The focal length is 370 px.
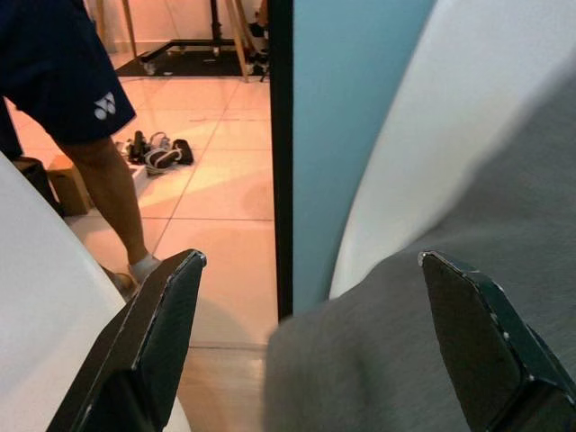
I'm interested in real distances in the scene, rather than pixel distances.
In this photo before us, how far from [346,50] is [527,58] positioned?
0.635 ft

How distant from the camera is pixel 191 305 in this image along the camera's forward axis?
0.100 meters

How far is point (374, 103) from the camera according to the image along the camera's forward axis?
486mm

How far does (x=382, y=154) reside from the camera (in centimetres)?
44.1

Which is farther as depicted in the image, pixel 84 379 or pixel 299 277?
pixel 299 277

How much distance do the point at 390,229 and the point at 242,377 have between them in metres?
0.554

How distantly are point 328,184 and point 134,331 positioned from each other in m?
0.508

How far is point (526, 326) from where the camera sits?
7.5cm

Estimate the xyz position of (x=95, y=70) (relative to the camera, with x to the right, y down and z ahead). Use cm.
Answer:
(-36.8, -26.8, 68.5)

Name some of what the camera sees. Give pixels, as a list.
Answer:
- tiled floor (217, 180)

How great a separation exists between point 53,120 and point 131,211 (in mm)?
306

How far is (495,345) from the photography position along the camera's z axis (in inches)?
2.93

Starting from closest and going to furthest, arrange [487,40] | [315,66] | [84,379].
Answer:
[84,379] < [487,40] < [315,66]

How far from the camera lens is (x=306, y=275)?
699 mm

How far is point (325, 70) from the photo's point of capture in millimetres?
463

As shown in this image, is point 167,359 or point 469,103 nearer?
point 167,359

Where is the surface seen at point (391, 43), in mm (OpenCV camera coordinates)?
(119, -204, 439)

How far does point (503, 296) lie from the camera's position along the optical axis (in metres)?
0.081
